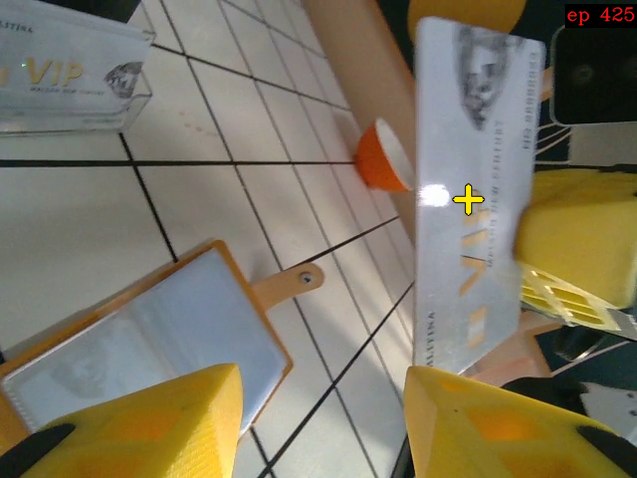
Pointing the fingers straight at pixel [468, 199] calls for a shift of 4cm right and 4cm up.
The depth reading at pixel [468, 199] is 10cm.
